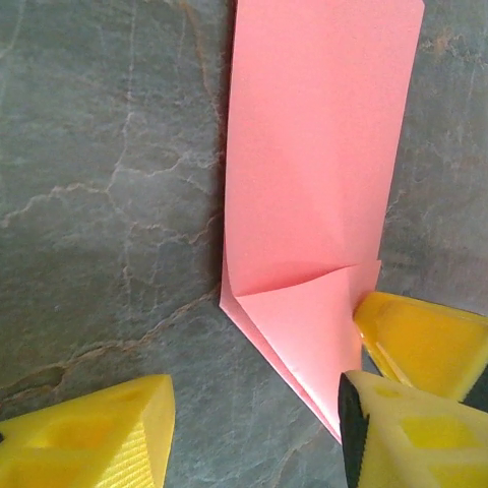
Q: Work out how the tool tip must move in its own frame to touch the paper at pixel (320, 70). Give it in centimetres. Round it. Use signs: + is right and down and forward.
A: (2, -7, 6)
